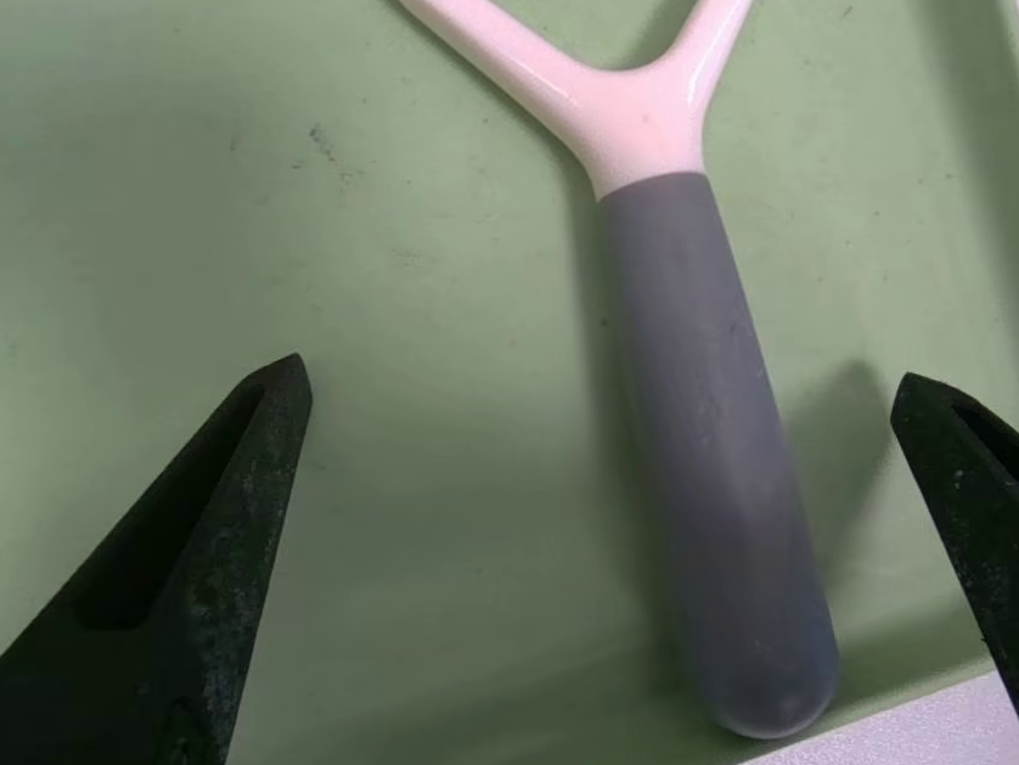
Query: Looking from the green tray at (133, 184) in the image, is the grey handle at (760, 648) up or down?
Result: down
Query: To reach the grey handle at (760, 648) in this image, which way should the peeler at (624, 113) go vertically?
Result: down
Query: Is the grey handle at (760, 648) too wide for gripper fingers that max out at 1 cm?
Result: yes
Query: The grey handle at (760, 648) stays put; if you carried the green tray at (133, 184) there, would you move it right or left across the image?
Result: right
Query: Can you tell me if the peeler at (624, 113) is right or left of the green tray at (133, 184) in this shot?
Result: right
